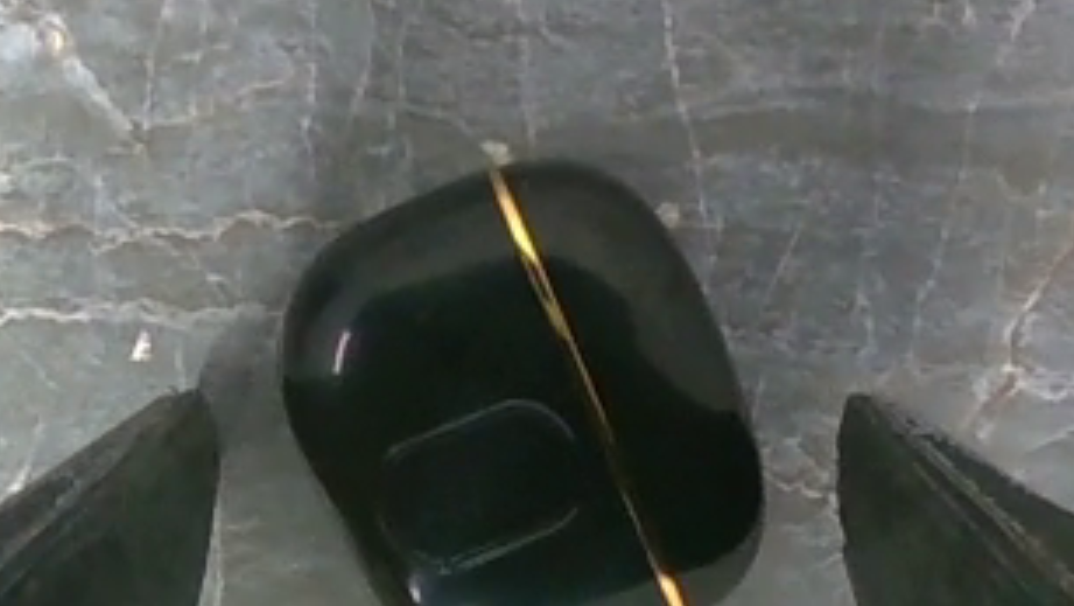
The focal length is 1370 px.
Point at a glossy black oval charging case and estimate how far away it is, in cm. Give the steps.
Position in the image: (516, 401)
Edge pixels: (334, 507), (722, 337)
Span in the image = sqrt((722 - 334)^2 + (507 - 337)^2) = 424 px
Real span ≈ 4.3 cm
Distance = focal length * real span / span in the image = 1370 * 4.3 / 424 = 13.9 cm
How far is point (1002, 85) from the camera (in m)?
0.158
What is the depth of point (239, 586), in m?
0.158
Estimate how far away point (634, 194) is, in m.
0.140
